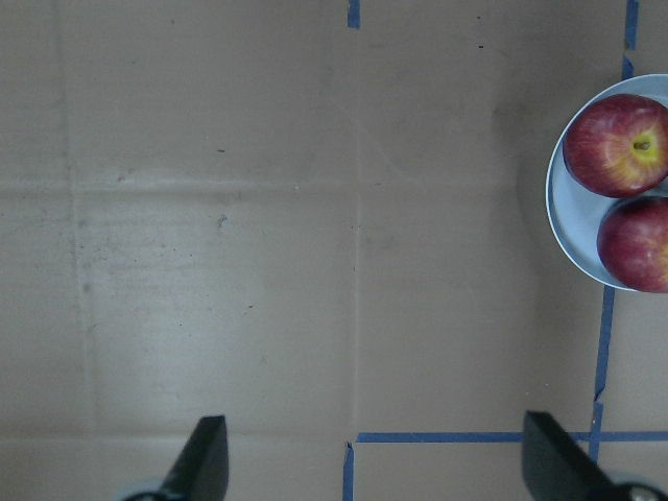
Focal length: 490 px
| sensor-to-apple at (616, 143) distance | 14.0 inches |
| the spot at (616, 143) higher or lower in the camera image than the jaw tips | Higher |
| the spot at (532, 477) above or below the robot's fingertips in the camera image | Below |
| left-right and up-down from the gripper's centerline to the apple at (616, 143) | Right 7.6 inches / up 4.6 inches |
